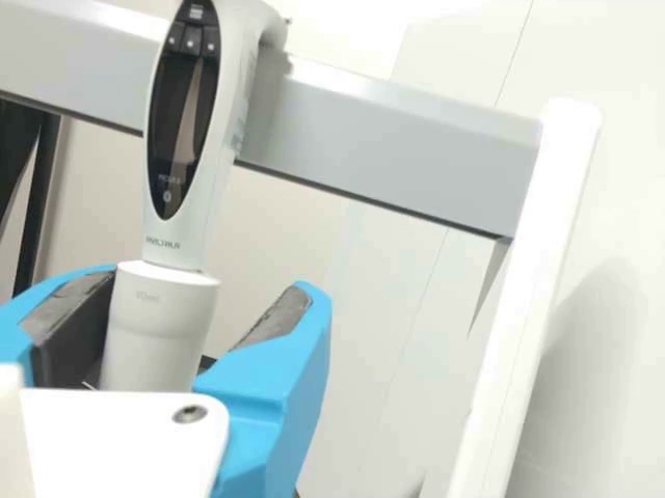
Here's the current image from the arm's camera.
### Guess how far the glossy black display panel at (182,129) is from the lens. Roughly is fine.
It's roughly 144 mm from the lens.

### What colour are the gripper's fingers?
Bright blue with dark pads

### depth check: the spot at pixel (288,71) vs the spot at pixel (568,368), which is farther
The spot at pixel (568,368) is the farther one.

### What's the straight distance from the glossy black display panel at (182,129) over to the spot at pixel (472,99)? Roughly is fine.
It's about 239 mm.

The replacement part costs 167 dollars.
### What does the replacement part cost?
167 dollars

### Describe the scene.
A pale handheld electronic device with a dark, pointed display stands upright between padded gripper fingers. Behind it, a light grey bar runs across to a white post. The background is a plain, pale wall or panel.

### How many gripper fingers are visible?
Two gripper fingers are visible.

